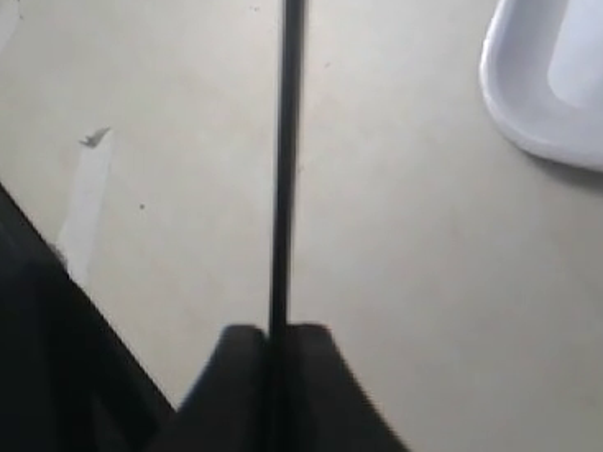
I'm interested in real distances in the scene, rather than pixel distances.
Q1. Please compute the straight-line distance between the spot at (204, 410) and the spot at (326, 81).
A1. Around 21.8 centimetres.

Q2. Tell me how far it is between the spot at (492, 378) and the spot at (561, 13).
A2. About 11.5 centimetres apart.

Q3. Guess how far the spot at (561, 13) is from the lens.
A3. Depth: 25.5 centimetres.

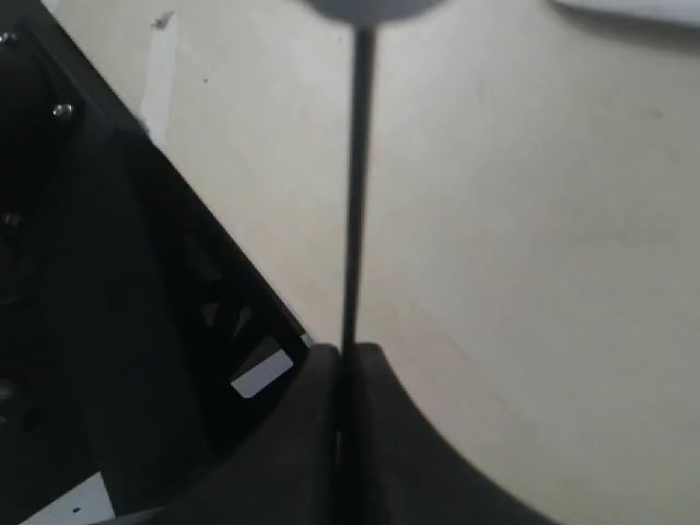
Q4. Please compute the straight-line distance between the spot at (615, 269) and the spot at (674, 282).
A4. Around 1.5 centimetres.

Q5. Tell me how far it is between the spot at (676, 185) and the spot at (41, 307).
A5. About 30.8 centimetres apart.

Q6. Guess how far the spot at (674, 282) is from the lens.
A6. Depth: 15.0 centimetres.

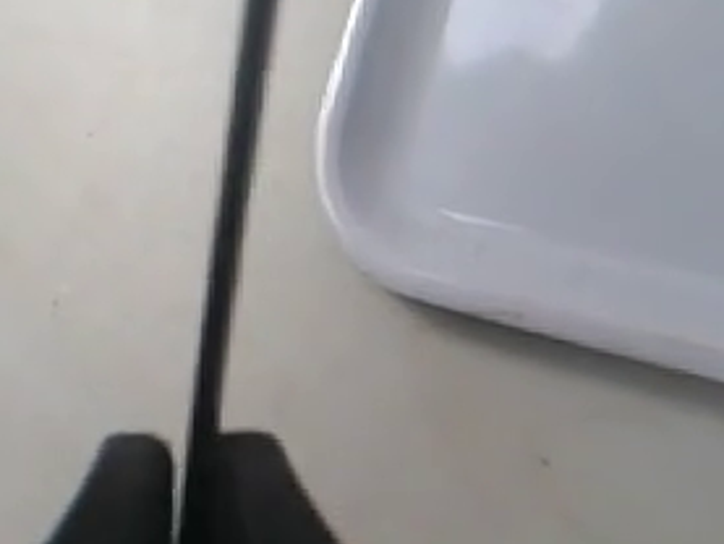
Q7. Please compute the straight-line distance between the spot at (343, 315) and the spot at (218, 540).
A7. Around 17.1 centimetres.

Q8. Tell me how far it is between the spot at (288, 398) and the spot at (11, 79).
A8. About 10.9 centimetres apart.

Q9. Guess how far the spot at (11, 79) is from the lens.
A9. Depth: 30.8 centimetres.

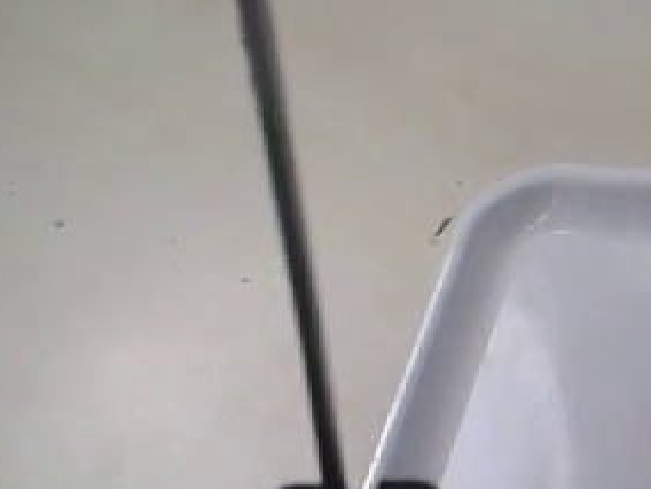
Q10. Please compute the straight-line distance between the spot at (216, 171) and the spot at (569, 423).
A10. Around 14.3 centimetres.

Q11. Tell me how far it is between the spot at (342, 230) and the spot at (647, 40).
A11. About 10.2 centimetres apart.

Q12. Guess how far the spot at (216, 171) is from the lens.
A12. Depth: 35.8 centimetres.

